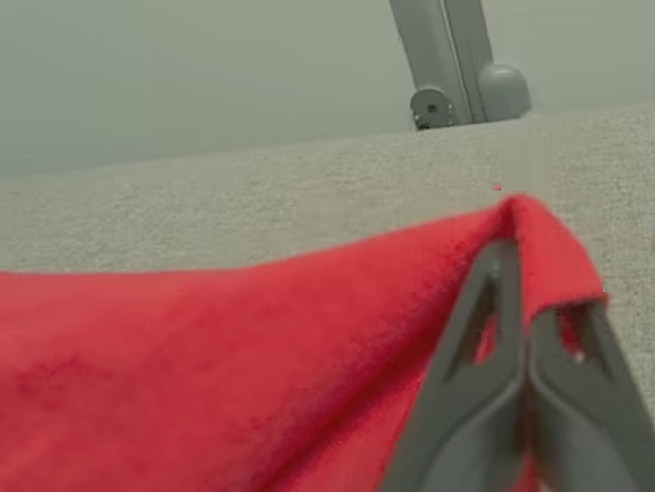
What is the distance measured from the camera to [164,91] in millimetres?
714

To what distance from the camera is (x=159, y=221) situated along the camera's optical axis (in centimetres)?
34.5

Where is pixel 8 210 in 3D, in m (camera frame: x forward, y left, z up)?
(0.399, 0.143, 0.017)

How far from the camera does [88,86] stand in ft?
2.40

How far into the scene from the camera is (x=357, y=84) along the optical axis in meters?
0.66

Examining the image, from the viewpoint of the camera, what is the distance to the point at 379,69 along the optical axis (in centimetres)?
64.1

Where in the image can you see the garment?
[11,488]

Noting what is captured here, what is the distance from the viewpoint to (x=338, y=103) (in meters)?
0.67

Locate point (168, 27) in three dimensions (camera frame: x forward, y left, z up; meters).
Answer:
(0.671, 0.126, 0.178)

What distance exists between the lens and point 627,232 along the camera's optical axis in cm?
24.3

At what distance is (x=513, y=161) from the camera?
0.30m
